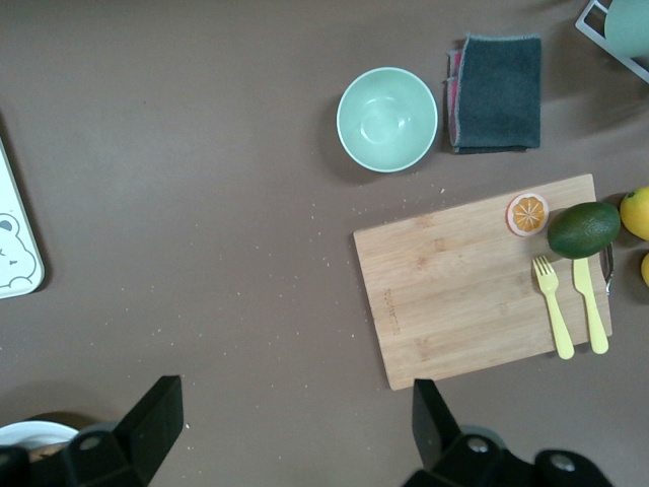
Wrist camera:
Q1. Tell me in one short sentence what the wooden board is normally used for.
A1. It is normally used for cutting and preparing food.

Q2. Range to the dark green avocado seen at column 583, row 228, in inches? Roughly is fine. Use a full sentence.
A2. Looking through the camera, the dark green avocado seen at column 583, row 228 is about 19 inches away.

Q3. i need the depth for pixel column 96, row 94
[inches] Roughly is fine. Use a full sentence.
A3. Looking through the camera, pixel column 96, row 94 is about 20 inches away.

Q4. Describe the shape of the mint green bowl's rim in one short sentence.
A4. The bowl's rim is circular.

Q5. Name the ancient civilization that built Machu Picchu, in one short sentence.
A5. Machu Picchu was built by the Inca.

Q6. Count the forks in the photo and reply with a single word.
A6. One

Q7. distance camera the orange slice seen at column 526, row 214
[inches] Roughly is fine. Use a full sentence.
A7. Along the camera's viewing axis, the orange slice seen at column 526, row 214 is 21 inches out.

Q8. Work out how far pixel column 336, row 333 is from the camera's viewpoint. [inches] Roughly is fine. Use a full sentence.
A8. The range from the camera to pixel column 336, row 333 is 22 inches.

